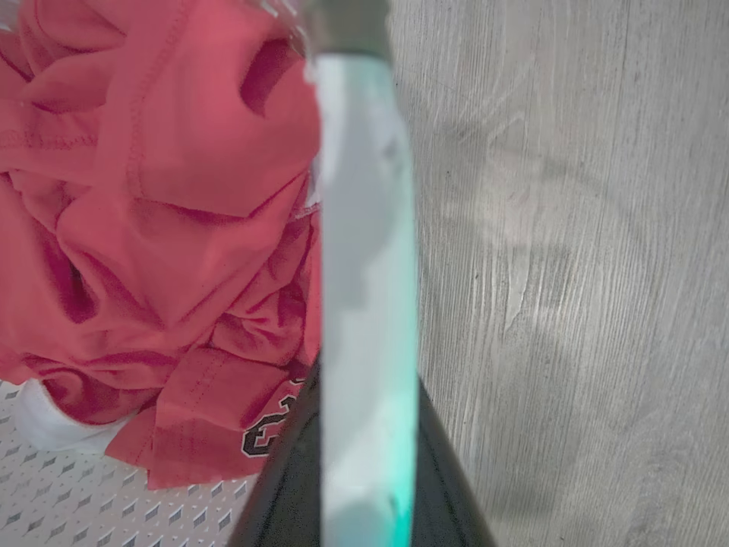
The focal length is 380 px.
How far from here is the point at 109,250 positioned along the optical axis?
0.441 ft

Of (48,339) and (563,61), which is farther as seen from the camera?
(563,61)

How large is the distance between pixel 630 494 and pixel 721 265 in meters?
0.203

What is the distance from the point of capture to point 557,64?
0.886 ft

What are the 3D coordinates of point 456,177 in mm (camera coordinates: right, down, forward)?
(70, -73, 287)

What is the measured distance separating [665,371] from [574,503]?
13.6 cm

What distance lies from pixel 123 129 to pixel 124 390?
13.3cm

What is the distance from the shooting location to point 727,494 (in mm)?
307

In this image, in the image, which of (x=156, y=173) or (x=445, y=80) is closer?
(x=156, y=173)

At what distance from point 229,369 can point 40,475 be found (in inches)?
4.30

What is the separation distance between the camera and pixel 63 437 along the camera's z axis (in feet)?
0.568

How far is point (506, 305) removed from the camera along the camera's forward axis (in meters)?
0.295

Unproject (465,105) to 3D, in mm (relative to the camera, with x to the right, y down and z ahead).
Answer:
(75, -125, 280)

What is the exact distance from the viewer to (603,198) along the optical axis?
0.911 ft

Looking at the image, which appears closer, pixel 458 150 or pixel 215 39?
pixel 215 39

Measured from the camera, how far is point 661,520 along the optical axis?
31.7 centimetres

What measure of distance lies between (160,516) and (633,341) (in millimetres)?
332

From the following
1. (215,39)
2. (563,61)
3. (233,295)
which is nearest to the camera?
(215,39)

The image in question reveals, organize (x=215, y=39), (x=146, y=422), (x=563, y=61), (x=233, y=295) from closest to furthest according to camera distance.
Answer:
(x=215, y=39), (x=233, y=295), (x=146, y=422), (x=563, y=61)

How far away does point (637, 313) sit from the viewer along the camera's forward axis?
0.287 m

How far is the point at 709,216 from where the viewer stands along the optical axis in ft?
0.891

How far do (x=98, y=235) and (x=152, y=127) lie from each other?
5.3cm

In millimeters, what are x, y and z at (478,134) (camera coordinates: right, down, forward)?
(85, -104, 281)
